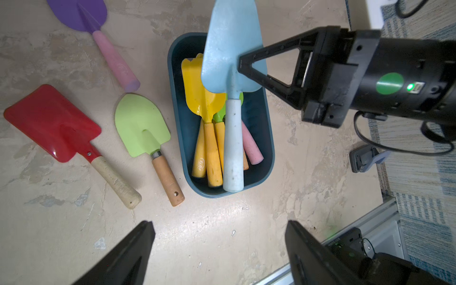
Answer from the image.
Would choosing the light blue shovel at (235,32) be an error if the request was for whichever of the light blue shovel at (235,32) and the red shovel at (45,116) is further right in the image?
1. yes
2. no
2.
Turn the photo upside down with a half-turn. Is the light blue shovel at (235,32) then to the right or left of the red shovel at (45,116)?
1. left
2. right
1.
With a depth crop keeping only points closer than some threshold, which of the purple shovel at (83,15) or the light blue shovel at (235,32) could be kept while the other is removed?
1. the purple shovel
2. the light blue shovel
2.
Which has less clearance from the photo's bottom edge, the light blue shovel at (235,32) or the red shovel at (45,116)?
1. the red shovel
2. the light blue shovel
1.
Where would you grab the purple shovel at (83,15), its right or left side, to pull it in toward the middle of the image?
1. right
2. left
1.
